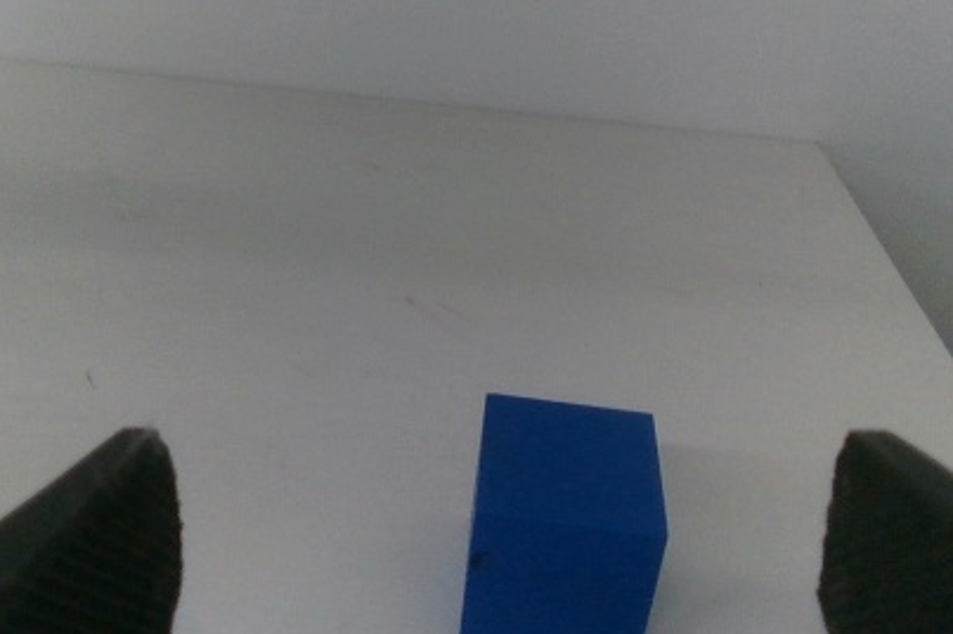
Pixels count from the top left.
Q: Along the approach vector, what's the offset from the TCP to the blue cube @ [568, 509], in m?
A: approximately 0.126 m
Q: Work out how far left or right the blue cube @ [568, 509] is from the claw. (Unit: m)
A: 0.024 m to the right
